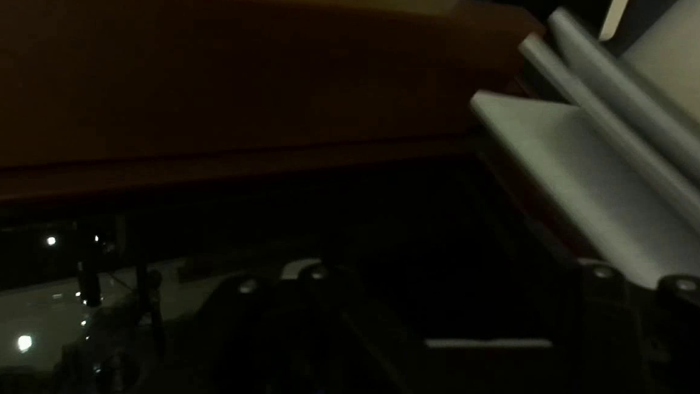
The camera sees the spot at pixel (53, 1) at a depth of 0.159 m.
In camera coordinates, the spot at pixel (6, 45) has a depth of 0.164 m.
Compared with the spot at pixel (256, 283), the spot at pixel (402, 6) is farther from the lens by 0.107 m.
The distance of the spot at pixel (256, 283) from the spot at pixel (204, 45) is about 0.124 m.
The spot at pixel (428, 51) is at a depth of 0.252 m.
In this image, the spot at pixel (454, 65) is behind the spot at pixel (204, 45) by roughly 0.076 m.
